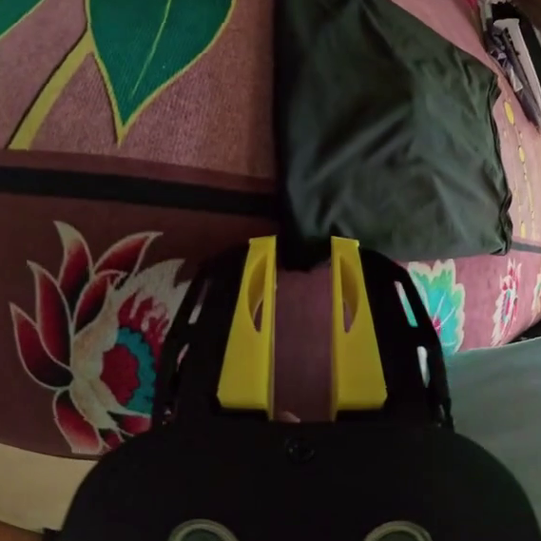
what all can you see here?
A dark folded cloth, a patterned rug and a black gripper with yellow fingers.
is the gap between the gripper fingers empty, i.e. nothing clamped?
Yes, nothing is clamped
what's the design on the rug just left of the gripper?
A red and white flower with a blue-edged center
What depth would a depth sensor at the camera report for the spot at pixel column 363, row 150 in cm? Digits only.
21
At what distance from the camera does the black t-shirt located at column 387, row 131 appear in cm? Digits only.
22
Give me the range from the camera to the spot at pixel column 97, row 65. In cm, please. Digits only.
14
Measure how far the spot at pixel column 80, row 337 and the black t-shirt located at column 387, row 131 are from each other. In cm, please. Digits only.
31
